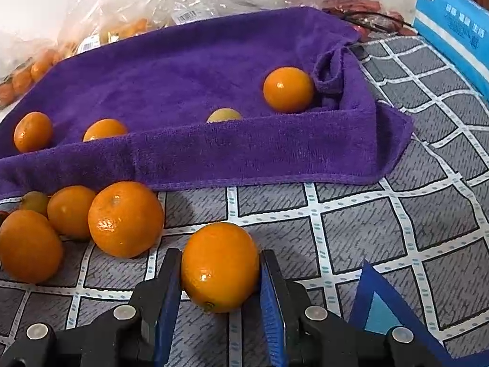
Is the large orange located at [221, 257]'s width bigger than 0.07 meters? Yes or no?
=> No.
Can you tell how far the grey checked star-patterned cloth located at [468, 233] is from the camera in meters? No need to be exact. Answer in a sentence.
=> The depth of the grey checked star-patterned cloth located at [468, 233] is 0.10 meters.
